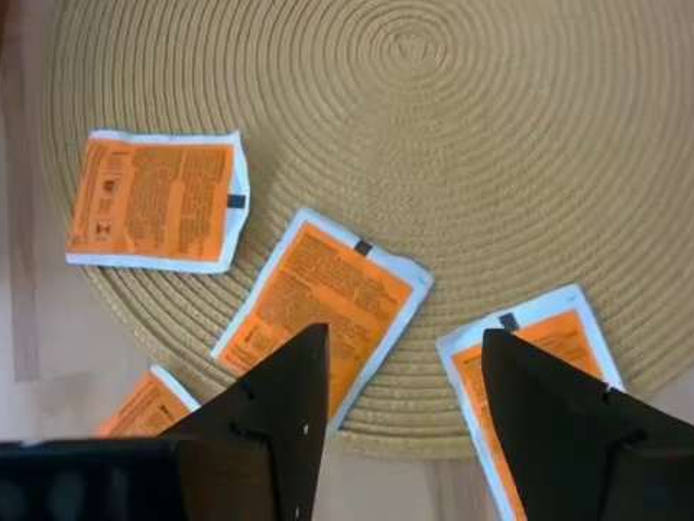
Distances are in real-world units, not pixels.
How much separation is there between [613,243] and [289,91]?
0.542ft

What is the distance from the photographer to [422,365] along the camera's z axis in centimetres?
19.9

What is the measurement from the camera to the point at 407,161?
21.6cm

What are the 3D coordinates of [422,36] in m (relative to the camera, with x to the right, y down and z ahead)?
(0.037, -0.108, 0.226)

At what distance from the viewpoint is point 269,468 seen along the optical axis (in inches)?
2.43

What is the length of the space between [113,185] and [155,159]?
2.2 centimetres

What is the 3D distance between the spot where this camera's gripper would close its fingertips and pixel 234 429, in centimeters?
5.6

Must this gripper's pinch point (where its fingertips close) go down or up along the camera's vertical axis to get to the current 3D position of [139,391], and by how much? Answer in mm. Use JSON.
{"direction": "down", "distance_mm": 36}

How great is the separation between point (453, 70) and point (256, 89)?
95mm

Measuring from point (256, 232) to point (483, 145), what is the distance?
0.367 feet

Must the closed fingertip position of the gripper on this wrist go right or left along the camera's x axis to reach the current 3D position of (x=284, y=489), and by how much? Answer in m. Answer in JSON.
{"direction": "left", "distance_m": 0.025}

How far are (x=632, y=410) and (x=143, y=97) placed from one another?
24.3cm

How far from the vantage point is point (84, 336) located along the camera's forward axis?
21.6 centimetres

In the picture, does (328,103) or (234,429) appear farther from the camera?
(328,103)

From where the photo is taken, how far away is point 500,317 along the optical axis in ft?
0.647

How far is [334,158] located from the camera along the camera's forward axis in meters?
0.220

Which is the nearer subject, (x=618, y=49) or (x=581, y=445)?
(x=581, y=445)

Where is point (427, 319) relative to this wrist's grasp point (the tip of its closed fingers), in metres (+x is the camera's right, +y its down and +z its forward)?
(0.020, 0.005, 0.094)

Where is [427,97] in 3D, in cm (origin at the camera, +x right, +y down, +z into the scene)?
(3.8, -7.7, 22.1)

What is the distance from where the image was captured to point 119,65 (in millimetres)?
239

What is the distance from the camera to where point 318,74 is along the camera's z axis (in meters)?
0.228

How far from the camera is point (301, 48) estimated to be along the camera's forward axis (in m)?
0.231

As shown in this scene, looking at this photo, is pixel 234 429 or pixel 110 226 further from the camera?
pixel 110 226

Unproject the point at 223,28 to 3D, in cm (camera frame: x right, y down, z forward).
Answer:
(-6.1, -11.6, 23.7)

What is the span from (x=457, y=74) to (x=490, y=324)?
0.119 m
